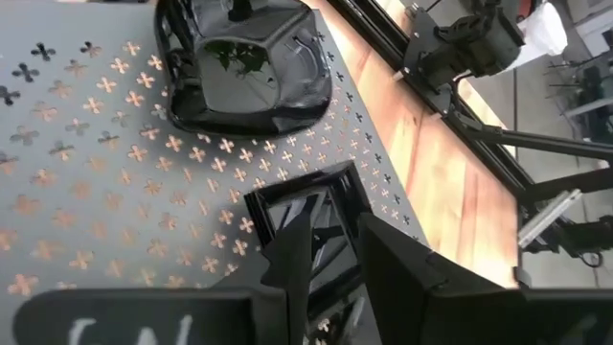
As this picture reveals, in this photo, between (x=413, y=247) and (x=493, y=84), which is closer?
(x=413, y=247)

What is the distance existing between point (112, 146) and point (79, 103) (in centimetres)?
2.1

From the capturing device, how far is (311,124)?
15.6 centimetres

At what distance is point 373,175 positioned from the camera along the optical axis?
0.690 feet

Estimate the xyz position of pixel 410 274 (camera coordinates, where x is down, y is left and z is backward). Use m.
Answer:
(0.021, -0.022, -0.066)

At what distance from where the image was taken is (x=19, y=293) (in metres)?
0.10

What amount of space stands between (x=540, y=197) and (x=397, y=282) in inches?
28.99

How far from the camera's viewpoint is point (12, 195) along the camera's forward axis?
0.339 ft

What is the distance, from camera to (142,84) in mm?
139

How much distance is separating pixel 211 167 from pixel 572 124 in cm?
583.9

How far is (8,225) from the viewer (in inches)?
3.96

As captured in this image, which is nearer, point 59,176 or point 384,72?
point 59,176

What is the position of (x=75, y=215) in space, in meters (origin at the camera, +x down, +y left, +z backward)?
(0.014, 0.085, -0.112)

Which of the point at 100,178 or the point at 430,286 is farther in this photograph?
the point at 100,178

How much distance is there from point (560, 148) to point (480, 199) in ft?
0.52

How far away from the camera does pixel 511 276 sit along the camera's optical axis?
0.57 m

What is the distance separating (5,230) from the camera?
0.10 m

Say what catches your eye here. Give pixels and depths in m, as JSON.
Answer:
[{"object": "rack", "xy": [361, 196], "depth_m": 0.165}]
